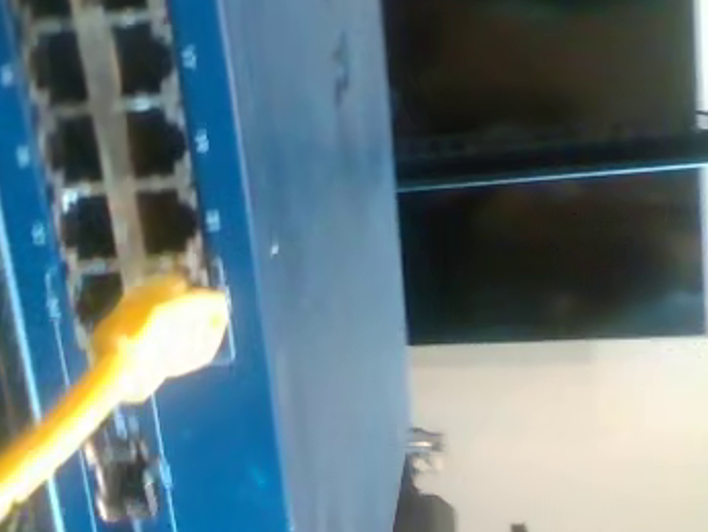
(1) What distance separates the blue switch seen at (279, 205) from the camera? No need to be exact.
Solution: The blue switch seen at (279, 205) sits about 0.23 metres away.
(2) How far apart are the surface at (207, 185) and the surface at (422, 211) in real space, point to point? No need to be exact.
Solution: roughly 2.89 metres
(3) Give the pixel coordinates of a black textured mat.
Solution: I can't spot any black textured mat.
(4) Please tell me whether the surface at (191, 86) or the surface at (596, 5) is farther from the camera.
Solution: The surface at (596, 5), by depth.
